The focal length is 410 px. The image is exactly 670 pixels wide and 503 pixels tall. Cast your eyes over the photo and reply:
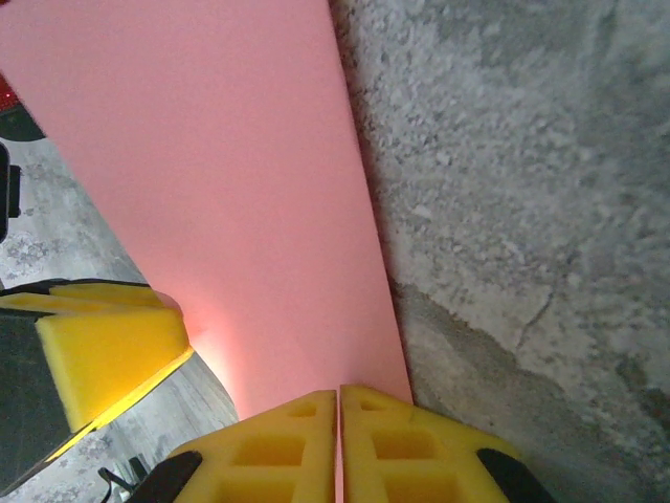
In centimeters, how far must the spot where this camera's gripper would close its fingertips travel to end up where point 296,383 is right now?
2.1

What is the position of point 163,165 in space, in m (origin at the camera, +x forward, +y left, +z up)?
(0.114, 0.048, 0.024)

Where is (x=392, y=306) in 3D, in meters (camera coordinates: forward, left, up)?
(0.076, -0.010, -0.010)

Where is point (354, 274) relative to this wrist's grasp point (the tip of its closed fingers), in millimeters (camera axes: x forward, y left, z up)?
(-13, -2, 31)

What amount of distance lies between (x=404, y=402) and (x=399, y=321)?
0.057ft

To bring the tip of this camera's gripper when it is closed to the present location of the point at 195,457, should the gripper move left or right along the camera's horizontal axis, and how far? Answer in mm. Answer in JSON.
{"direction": "left", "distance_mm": 23}

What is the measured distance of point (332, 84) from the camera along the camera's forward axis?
0.225ft

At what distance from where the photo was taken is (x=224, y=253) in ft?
0.365

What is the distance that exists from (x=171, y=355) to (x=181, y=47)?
0.093m

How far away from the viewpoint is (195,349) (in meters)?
0.154

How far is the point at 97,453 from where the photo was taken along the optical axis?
69.1cm

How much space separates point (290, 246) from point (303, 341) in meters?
0.025

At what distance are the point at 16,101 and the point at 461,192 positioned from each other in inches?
11.50

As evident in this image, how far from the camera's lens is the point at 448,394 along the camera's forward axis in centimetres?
7.2

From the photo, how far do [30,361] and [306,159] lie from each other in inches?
4.13

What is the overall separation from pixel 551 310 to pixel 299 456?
4.8 cm

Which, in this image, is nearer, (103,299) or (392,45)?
(392,45)

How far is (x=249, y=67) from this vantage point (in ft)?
0.259

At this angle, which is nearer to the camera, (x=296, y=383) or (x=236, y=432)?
(x=236, y=432)

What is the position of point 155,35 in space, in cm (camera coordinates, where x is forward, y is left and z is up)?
(9.5, 4.2, 5.1)

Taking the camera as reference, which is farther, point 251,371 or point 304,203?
point 251,371

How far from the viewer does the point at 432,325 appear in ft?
0.230

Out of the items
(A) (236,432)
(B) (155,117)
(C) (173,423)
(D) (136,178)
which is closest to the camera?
(A) (236,432)

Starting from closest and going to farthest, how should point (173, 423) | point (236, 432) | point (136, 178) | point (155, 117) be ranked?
1. point (236, 432)
2. point (155, 117)
3. point (136, 178)
4. point (173, 423)

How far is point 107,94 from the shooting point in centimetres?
12.0

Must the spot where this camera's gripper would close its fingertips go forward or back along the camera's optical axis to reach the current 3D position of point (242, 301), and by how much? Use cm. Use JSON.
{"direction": "forward", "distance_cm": 2.2}

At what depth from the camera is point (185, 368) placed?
0.205 m
